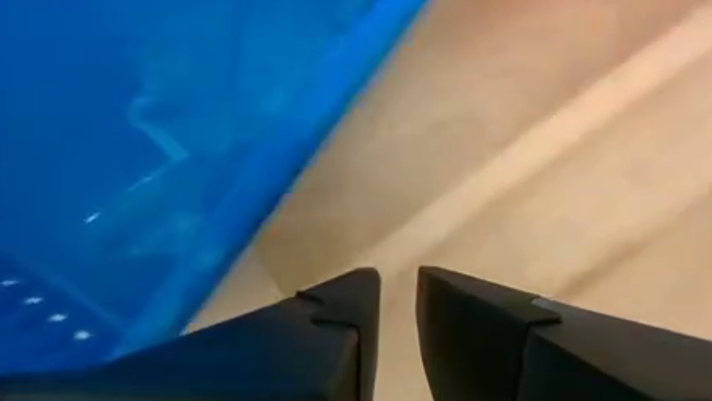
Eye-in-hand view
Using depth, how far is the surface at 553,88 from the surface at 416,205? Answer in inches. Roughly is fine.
2 in.
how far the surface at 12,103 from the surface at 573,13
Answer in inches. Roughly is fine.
7 in.
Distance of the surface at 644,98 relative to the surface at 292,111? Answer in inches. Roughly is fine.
4 in.
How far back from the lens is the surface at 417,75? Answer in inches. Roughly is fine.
6 in.
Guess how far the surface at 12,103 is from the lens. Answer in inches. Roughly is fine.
6 in.
